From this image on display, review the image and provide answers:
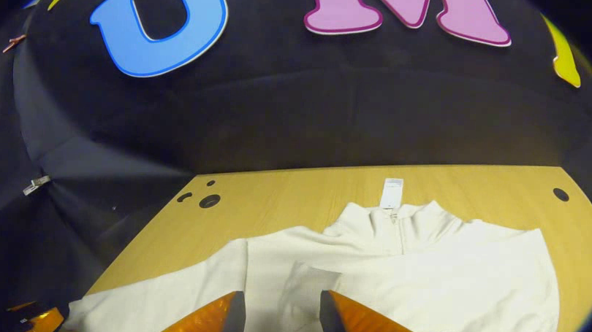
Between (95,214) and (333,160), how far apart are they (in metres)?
0.753

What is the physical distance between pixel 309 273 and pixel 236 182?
1.175 ft

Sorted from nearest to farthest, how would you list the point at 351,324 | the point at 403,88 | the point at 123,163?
the point at 351,324 < the point at 403,88 < the point at 123,163

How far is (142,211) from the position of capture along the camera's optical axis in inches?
23.34

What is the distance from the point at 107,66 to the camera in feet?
1.089

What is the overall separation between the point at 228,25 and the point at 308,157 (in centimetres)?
35.7

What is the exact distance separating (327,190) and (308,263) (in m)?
0.208

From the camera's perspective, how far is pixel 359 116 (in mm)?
427

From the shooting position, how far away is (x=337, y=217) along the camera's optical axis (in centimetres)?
39.0

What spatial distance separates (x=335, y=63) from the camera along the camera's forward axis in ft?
1.165

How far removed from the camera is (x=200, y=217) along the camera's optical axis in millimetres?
453

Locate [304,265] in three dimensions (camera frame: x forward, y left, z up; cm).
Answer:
(28.3, -1.3, -14.7)

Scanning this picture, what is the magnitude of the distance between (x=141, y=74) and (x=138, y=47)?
0.229 feet

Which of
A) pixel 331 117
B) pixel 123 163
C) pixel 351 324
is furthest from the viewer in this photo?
pixel 123 163

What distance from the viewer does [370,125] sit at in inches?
17.25

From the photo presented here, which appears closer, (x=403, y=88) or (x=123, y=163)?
(x=403, y=88)

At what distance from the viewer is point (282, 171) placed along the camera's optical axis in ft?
1.894

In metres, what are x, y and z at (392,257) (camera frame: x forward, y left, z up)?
(0.272, -0.132, -0.132)

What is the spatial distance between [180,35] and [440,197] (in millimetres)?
581

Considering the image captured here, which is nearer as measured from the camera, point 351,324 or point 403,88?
point 351,324

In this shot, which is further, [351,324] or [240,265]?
[240,265]

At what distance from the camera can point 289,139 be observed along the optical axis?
0.496 m

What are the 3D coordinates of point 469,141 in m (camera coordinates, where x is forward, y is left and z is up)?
(0.415, -0.384, 0.076)
